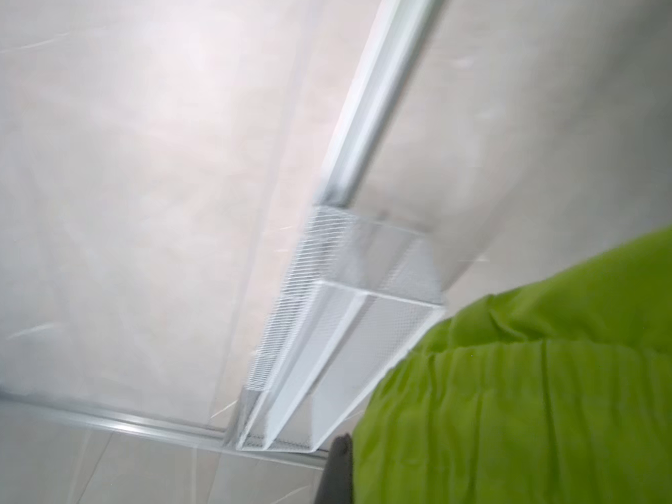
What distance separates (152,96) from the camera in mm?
327

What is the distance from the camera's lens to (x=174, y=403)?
2.434 ft

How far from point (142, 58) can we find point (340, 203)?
0.21 m

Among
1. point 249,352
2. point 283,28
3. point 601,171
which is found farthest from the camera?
point 249,352

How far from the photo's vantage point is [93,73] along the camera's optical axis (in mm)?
320

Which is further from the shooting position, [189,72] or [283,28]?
[189,72]

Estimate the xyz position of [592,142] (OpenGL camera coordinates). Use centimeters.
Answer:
(25.6, 10.2, -32.4)

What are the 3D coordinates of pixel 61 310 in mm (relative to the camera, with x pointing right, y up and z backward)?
(-421, -85, -549)

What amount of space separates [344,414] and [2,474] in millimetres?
750

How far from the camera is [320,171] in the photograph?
36.2 centimetres

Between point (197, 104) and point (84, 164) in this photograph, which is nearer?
point (197, 104)

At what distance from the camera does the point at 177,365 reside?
2.100 ft

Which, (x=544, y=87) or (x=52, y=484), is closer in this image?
(x=544, y=87)

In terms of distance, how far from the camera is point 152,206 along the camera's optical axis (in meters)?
0.41

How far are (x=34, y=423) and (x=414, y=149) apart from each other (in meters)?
0.97

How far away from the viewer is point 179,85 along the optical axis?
0.32 m

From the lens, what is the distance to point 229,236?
42.9 cm

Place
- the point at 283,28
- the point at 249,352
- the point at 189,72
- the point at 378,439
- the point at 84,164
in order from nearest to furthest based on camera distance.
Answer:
the point at 378,439, the point at 283,28, the point at 189,72, the point at 84,164, the point at 249,352

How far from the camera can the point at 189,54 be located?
302 mm

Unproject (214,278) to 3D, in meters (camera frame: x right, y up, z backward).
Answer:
(-0.166, -0.035, -0.480)

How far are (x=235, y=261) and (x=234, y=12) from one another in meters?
0.26

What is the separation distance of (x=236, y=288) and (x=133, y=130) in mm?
221

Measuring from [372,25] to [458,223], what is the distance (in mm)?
220
